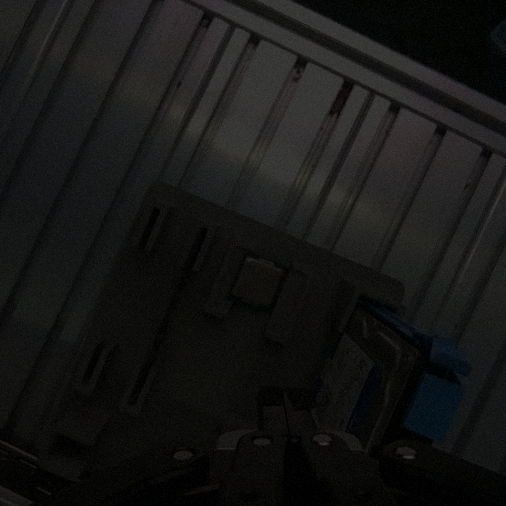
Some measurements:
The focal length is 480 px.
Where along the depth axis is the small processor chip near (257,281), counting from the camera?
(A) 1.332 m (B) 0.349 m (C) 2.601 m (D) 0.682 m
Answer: (B)
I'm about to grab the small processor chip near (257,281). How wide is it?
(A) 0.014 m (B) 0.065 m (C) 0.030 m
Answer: (C)
